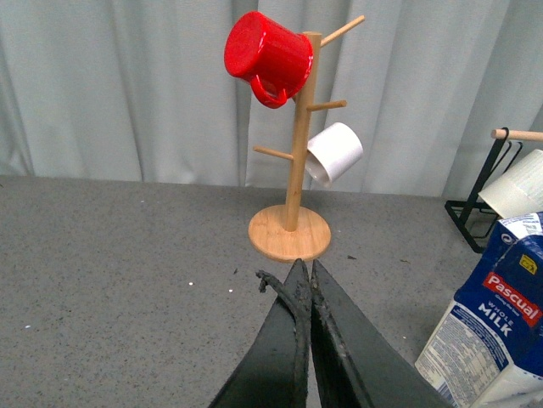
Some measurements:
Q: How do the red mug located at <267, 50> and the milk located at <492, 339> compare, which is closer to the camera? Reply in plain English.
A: The milk, by the look of it.
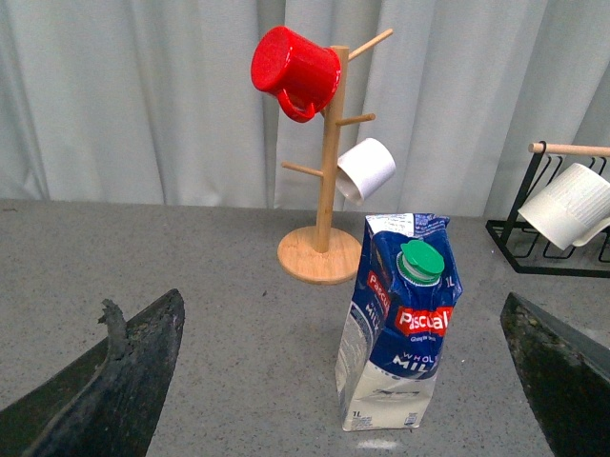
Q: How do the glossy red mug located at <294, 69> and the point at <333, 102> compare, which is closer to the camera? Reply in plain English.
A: The glossy red mug located at <294, 69>, by the look of it.
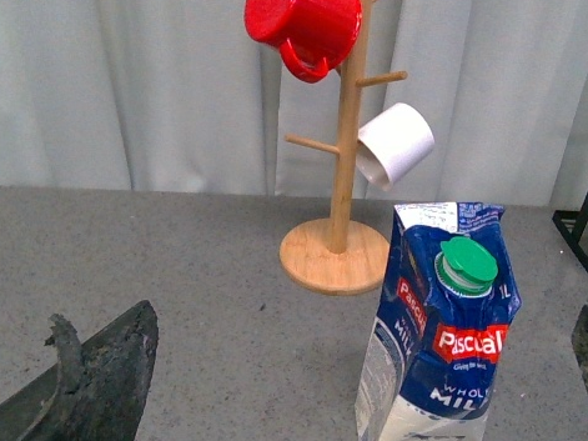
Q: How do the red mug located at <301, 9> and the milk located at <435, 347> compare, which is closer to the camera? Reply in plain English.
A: The milk, by the look of it.
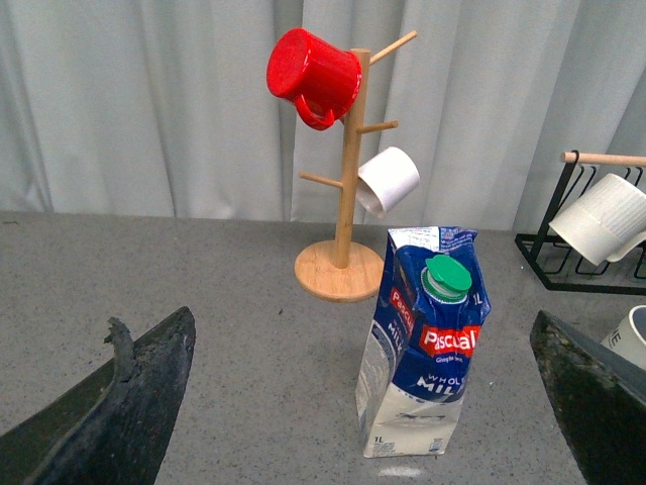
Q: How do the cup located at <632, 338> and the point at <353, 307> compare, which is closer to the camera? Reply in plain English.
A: The cup located at <632, 338>, by the look of it.
